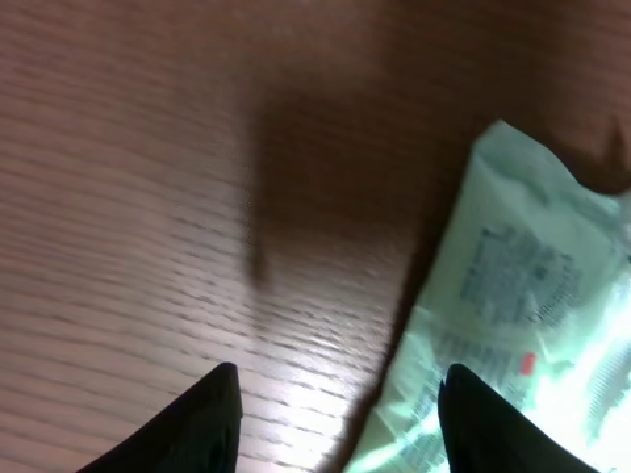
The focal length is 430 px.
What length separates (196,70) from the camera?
0.357ft

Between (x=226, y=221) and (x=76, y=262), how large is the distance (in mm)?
44

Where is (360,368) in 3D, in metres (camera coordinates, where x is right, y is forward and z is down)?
(0.013, 0.125, 0.039)

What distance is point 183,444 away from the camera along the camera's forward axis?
69 millimetres

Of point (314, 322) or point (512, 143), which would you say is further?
point (314, 322)

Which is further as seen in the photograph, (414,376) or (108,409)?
(108,409)

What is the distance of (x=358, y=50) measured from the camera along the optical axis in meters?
0.106

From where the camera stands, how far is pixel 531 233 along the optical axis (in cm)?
9.5

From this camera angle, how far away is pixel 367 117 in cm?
10.9

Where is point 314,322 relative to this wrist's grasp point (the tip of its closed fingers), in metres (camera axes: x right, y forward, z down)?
(-0.004, 0.027, -0.009)

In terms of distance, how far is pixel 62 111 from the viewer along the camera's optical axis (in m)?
0.113

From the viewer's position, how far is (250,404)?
12.9 cm

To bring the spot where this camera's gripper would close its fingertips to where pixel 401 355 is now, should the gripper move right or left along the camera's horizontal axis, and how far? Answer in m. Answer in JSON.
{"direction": "right", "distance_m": 0.019}

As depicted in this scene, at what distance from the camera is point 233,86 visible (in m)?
0.109

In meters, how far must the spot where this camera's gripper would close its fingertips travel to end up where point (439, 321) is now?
0.032

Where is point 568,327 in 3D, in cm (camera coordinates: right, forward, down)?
(5.9, 9.5, 2.1)

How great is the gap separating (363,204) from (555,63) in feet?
0.197

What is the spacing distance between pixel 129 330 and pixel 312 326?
0.173ft

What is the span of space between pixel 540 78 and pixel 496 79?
0.037 ft

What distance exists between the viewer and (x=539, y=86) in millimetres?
105

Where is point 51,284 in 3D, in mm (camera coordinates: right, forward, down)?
(-74, 124, 14)

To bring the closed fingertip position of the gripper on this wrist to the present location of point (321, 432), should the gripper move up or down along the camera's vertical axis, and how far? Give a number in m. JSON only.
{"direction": "down", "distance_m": 0.026}

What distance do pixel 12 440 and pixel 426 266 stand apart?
0.137 m

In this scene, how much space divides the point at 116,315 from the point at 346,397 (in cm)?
7.1
